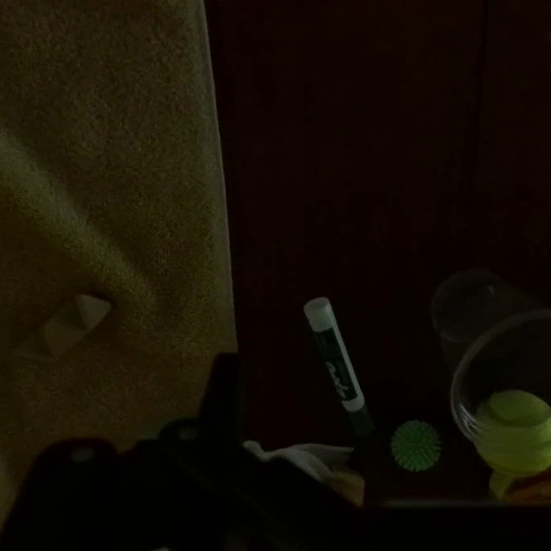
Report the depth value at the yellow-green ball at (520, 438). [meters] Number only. 0.425
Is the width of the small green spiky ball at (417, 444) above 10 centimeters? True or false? False
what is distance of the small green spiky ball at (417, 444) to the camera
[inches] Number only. 18.0
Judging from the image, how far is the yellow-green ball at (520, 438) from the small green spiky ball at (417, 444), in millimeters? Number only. 76
